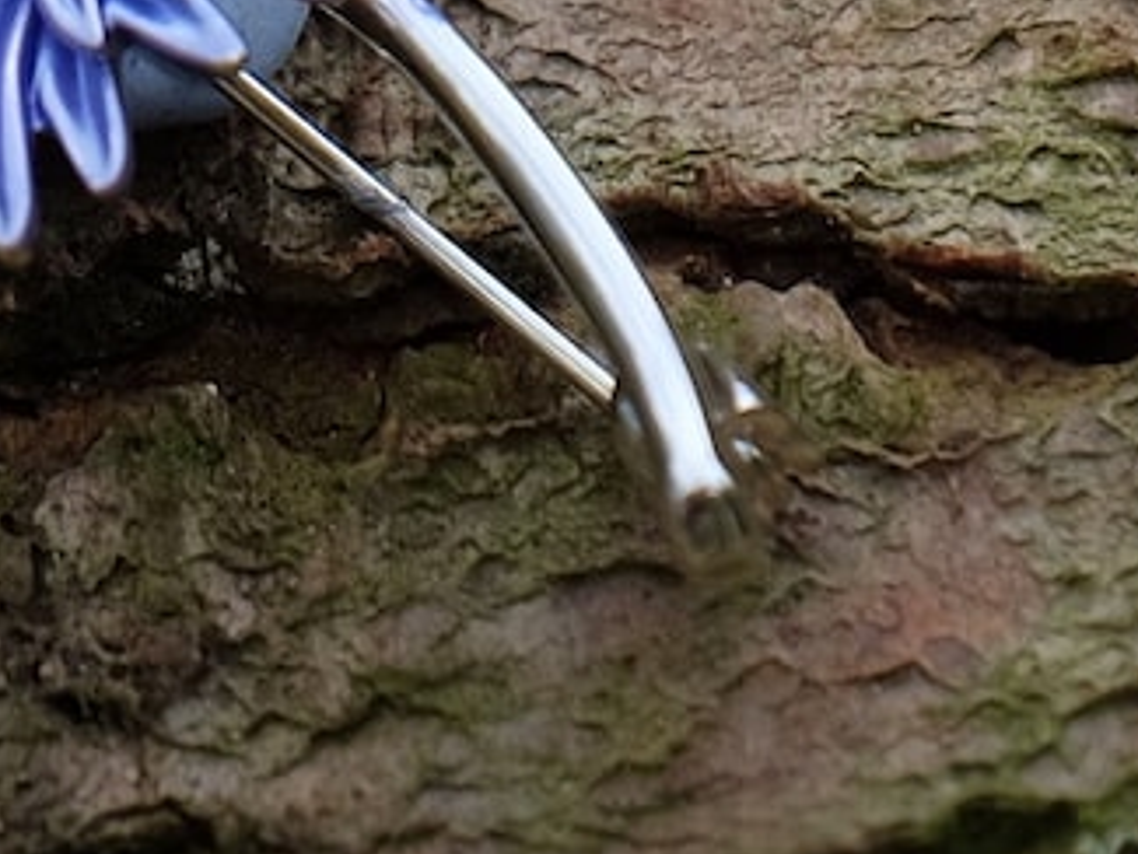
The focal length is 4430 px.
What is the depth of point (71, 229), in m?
0.129
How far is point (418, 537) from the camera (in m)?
0.125
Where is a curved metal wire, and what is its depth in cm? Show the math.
Position in the image: (572, 239)
Opposite edges: (327, 8), (761, 519)
Size in pixels = sqrt((761 - 327)**2 + (519 - 8)**2) = 670 px
True size ~ 1.9 cm
Depth = focal length * true size / size in pixels = 4430 * 1.9 / 670 = 12.6 cm
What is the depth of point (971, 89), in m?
0.132
